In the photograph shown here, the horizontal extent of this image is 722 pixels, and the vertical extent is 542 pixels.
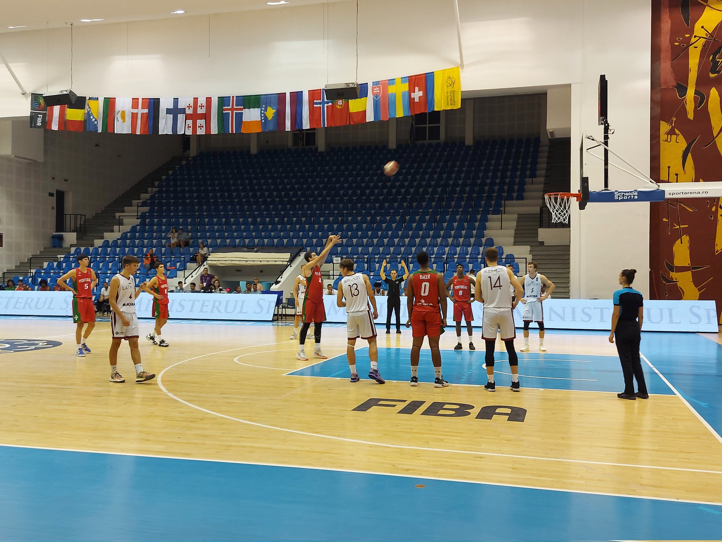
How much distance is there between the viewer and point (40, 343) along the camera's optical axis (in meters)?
14.1

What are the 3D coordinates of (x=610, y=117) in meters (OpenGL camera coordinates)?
(7.90, 4.85, -19.05)

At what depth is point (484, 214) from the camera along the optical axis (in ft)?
83.0

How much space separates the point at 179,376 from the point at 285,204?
64.7 feet

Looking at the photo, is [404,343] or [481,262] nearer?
[404,343]

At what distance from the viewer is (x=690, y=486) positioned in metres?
4.70

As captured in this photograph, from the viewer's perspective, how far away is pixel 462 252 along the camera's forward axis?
73.9 feet

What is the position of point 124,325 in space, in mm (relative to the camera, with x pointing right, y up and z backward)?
(-3464, -805, -8828)

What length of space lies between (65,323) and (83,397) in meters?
13.2

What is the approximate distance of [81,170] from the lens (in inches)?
1224

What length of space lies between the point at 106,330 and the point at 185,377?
30.2 ft

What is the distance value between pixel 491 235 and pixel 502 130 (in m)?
9.50

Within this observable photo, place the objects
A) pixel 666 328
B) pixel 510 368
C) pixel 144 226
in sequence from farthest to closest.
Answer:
pixel 144 226
pixel 666 328
pixel 510 368

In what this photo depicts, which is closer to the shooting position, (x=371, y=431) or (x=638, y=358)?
(x=371, y=431)

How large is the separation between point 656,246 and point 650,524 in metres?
17.3

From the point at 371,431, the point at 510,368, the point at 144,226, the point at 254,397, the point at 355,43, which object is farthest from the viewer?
the point at 144,226

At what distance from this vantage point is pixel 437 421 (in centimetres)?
673

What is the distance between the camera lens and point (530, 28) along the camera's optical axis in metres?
19.6

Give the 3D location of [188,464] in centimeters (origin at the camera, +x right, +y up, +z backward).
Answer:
(-149, -167, -520)

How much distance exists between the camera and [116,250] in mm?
27031

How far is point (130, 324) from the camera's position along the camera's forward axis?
8.87 meters

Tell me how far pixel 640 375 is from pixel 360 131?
90.7 feet

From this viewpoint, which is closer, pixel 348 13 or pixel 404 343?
pixel 404 343
